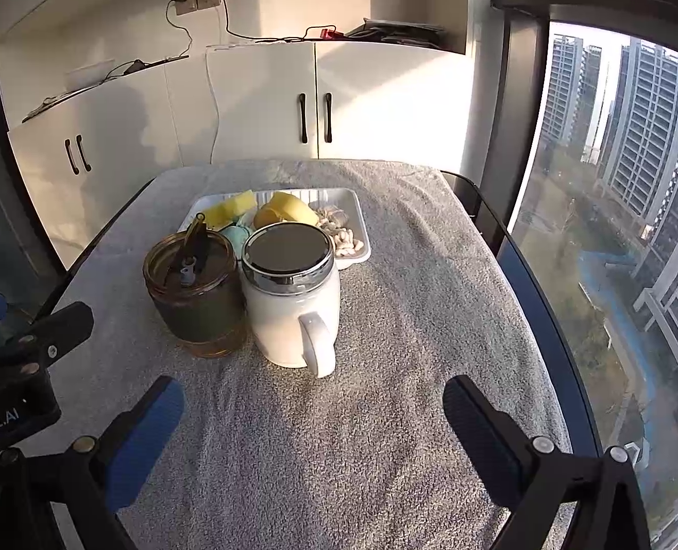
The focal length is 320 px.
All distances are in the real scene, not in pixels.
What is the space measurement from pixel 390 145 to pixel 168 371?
2.303 feet

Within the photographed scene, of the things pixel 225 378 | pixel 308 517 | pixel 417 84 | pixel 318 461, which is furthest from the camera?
pixel 417 84

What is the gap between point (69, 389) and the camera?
9.67 inches

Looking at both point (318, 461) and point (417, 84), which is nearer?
point (318, 461)

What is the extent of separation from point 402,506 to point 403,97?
2.535 feet

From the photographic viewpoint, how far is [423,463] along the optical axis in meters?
0.227

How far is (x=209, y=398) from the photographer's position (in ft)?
0.873

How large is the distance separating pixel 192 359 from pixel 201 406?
5.8 cm

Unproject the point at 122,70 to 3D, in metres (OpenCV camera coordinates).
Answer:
(-0.755, -0.762, 0.759)

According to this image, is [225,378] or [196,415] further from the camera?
[225,378]

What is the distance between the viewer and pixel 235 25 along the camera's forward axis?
79.5cm

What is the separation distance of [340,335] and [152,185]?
59.5 centimetres

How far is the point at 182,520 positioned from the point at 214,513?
0.101 feet

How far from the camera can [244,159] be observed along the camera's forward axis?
767mm

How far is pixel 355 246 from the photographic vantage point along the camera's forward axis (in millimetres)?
394

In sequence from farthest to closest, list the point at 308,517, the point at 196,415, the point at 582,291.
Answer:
the point at 582,291 > the point at 196,415 > the point at 308,517

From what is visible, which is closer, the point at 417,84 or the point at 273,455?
the point at 273,455

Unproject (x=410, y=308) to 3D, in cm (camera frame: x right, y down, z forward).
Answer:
(8.3, 3.9, 36.1)

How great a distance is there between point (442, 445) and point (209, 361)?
0.795 feet

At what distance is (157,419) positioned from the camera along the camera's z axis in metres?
0.081

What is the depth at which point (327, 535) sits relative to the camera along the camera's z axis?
0.593 feet

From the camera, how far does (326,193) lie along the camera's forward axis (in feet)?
1.687

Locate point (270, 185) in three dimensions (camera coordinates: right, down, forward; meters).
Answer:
(-0.131, -0.175, 0.592)
